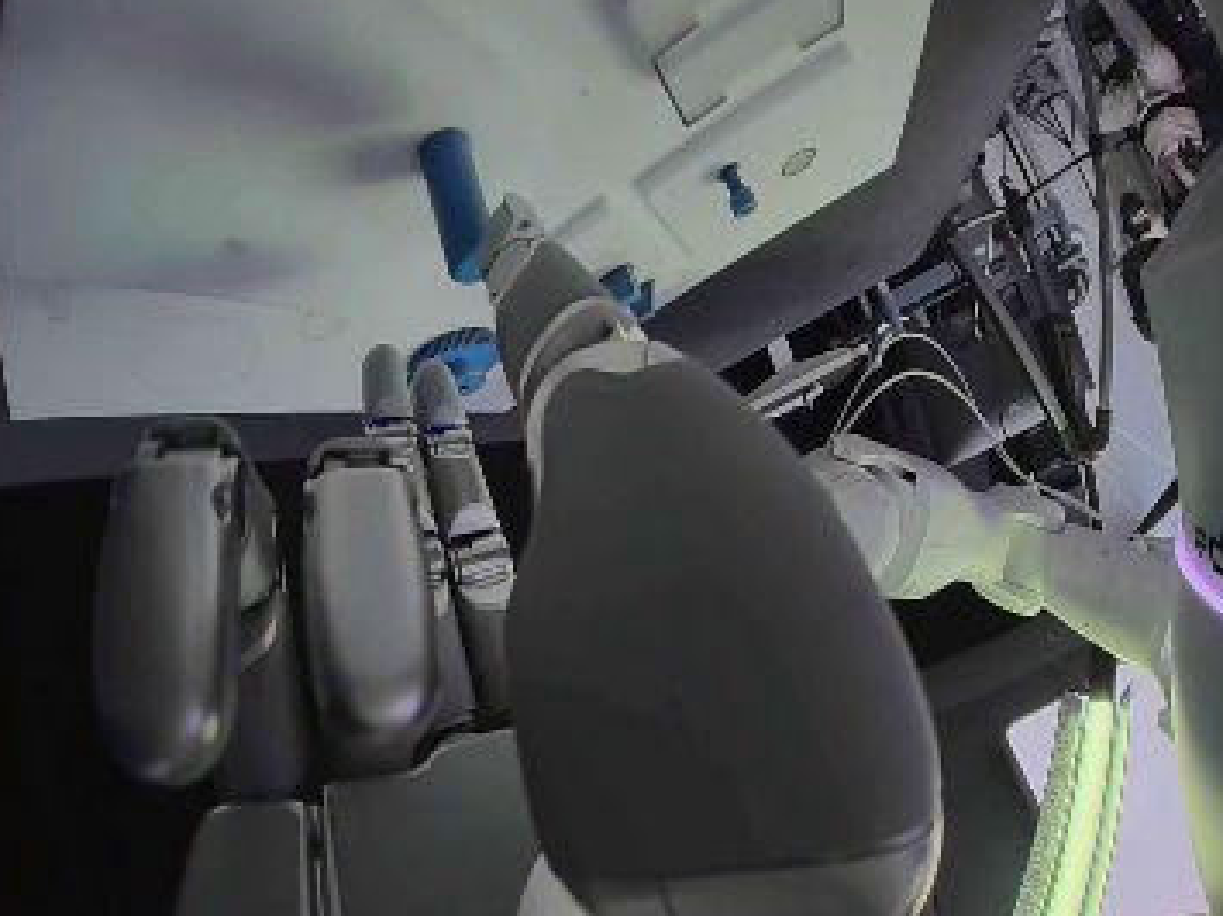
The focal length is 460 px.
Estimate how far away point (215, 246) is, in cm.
13.5
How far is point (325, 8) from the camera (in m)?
0.089
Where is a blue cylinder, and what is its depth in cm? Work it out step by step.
Position in the image: (449, 160)
Edges: (439, 131), (478, 278)
Span in the image = √((478 - 439)² + (278 - 131)²) = 152 px
Actual span ≈ 4.5 cm
Depth = focal length × actual span / span in the image = 460 × 4.5 / 152 = 13.6 cm
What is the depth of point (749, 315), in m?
0.507
